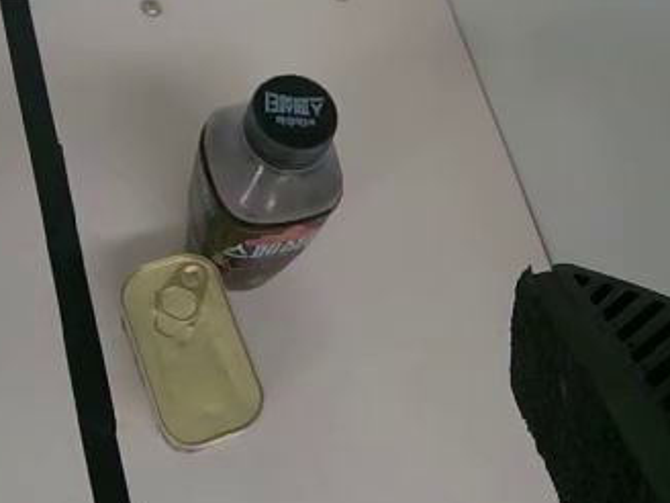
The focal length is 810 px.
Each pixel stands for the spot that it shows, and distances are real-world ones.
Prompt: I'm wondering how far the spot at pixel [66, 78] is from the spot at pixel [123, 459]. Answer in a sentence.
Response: The straight-line distance between the spot at pixel [123, 459] and the spot at pixel [66, 78] is 244 millimetres.

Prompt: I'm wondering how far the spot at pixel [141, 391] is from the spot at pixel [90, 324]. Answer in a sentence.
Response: The straight-line distance between the spot at pixel [90, 324] and the spot at pixel [141, 391] is 49 millimetres.

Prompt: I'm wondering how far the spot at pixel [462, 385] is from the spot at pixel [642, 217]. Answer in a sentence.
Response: The straight-line distance between the spot at pixel [642, 217] and the spot at pixel [462, 385] is 147 millimetres.

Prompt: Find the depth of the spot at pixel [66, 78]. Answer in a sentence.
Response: The scene depth at the spot at pixel [66, 78] is 510 millimetres.

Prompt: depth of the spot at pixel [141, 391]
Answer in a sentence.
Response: Relative to the camera, the spot at pixel [141, 391] sits at a depth of 454 millimetres.

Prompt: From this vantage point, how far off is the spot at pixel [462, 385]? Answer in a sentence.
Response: The image puts the spot at pixel [462, 385] at a depth of 509 millimetres.

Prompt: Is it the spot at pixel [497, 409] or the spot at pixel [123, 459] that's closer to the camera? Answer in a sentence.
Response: In this photo, of the spot at pixel [497, 409] and the spot at pixel [123, 459], the one closer to the camera is the spot at pixel [123, 459].

